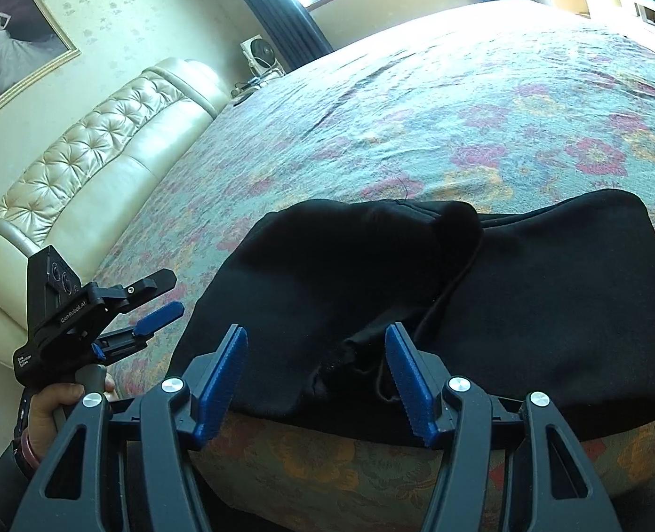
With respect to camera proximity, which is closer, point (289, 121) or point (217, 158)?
point (289, 121)

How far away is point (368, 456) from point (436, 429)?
12.5 centimetres

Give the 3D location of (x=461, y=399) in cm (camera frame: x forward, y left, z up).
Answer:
(7.0, -3.8, -3.8)

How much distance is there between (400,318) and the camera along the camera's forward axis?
0.176 metres

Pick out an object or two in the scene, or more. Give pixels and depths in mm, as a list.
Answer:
- pants (481, 309): 163 mm

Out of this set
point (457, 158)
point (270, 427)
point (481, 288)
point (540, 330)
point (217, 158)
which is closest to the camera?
point (540, 330)

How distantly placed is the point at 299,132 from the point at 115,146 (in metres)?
1.003

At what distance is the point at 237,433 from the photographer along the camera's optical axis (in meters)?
0.214

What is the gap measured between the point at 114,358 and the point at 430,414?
282 mm

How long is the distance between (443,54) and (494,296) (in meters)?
0.655

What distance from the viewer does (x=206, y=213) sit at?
558 millimetres

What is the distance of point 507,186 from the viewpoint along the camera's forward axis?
0.753 feet

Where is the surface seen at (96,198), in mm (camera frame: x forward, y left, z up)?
(857, 915, 259)

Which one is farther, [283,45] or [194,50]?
[283,45]

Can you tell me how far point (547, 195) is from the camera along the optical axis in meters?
0.200

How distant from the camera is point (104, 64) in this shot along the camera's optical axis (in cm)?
105.2

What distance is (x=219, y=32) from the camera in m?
1.905

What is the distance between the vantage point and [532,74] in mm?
309
